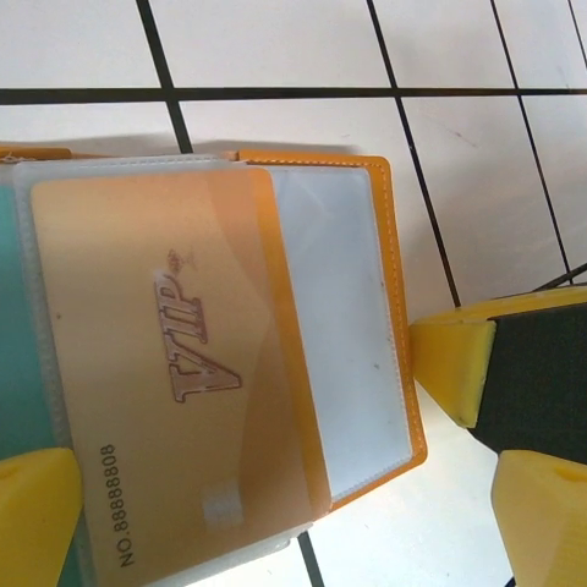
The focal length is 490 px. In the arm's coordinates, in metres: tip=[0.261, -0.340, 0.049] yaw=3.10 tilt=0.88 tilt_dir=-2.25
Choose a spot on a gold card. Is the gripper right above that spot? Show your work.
Gold card: pixel (174, 368)
Spot straight below the gripper: (241, 462)
Error right in the image ≈ -0.017 m
Error up in the image ≈ 0.020 m
Image right, in the arm's axes = (cos(yaw), sin(yaw)) = (cos(3.10), sin(3.10)) = (-0.999, 0.042)
Image up, in the arm's axes = (-sin(yaw), cos(yaw)) = (-0.042, -0.999)
Move = error right × image right + error up × image up = -0.017 × (-0.999, 0.042) + 0.020 × (-0.042, -0.999) = (0.016, -0.021) m
New position = tip + move = (0.261, -0.340) + (0.016, -0.021) = (0.277, -0.361) m
Distance to move = √(0.016² + (-0.021)²) = 0.026 m
Lined up (within 0.02 m)? 0.026 ≥ 0.02, so no
